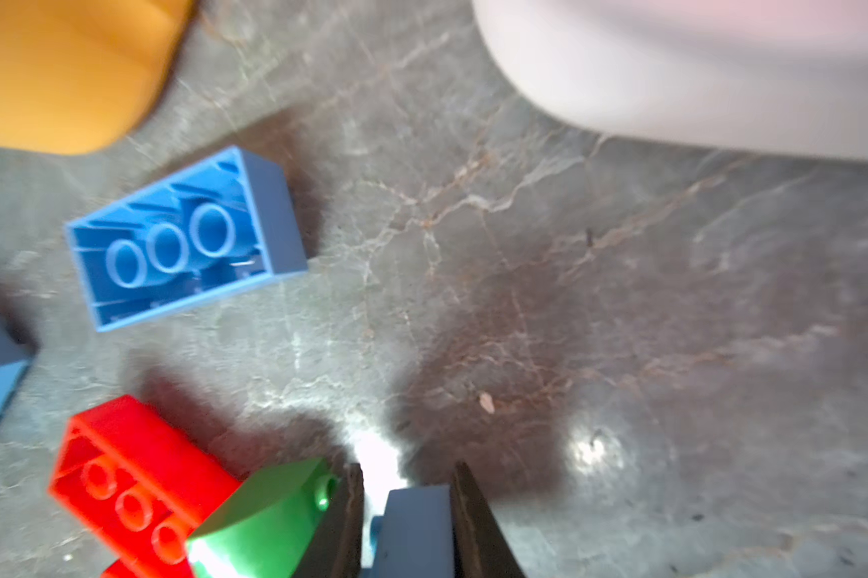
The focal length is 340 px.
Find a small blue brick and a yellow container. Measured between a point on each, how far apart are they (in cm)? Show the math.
Small blue brick: pixel (412, 571), depth ≈ 7.1 cm
Yellow container: pixel (47, 74), depth ≈ 8.1 cm
Offset across the image ≈ 13.6 cm
Depth offset = 8.1 - 7.1 = 1.0 cm
Straight-line distance = √(offset across the image² + depth offset²) = √(13.6² + 1.0²) = 13.6 cm
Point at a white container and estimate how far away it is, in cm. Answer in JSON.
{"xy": [767, 76], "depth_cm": 7.3}
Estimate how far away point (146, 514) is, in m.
0.113
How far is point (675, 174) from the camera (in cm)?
8.3
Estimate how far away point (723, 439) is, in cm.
8.7
